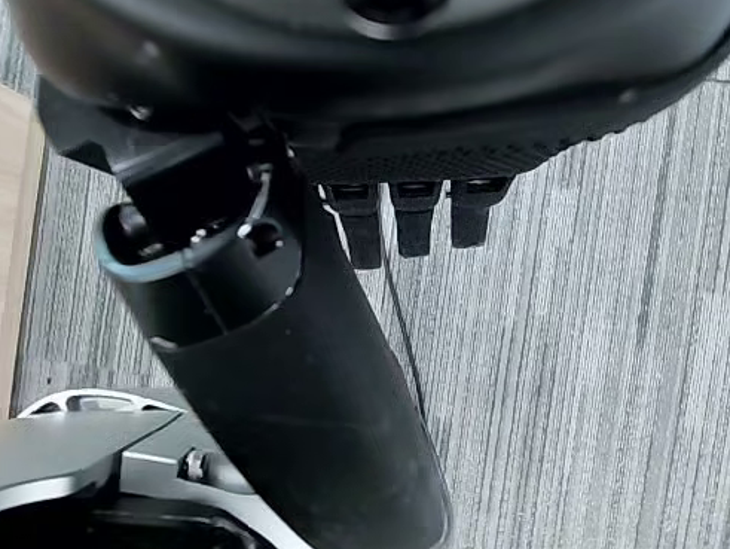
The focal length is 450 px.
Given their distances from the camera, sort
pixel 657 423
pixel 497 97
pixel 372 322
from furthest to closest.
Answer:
1. pixel 657 423
2. pixel 372 322
3. pixel 497 97

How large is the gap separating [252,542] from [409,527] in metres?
0.037

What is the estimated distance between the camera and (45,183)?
567mm

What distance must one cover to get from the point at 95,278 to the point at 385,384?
0.583m

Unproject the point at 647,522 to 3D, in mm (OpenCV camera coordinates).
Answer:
(321, 282, 492)

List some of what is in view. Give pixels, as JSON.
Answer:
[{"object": "grey carpet floor", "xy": [637, 377]}]

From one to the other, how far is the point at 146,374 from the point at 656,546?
63.1cm

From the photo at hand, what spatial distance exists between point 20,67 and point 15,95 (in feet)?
0.119

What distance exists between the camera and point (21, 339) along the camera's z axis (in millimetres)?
563

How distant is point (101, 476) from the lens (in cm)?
9.7

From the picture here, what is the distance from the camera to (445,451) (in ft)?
1.719

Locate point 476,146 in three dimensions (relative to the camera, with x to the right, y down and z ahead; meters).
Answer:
(0.015, -0.017, 0.063)

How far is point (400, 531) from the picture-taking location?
0.315ft

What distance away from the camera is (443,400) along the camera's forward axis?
52.9 cm

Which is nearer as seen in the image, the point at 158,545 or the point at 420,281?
the point at 158,545

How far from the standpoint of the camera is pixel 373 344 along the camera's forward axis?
0.082 meters

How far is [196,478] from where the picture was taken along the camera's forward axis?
11.1 cm

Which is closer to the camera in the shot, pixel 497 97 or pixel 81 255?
pixel 497 97
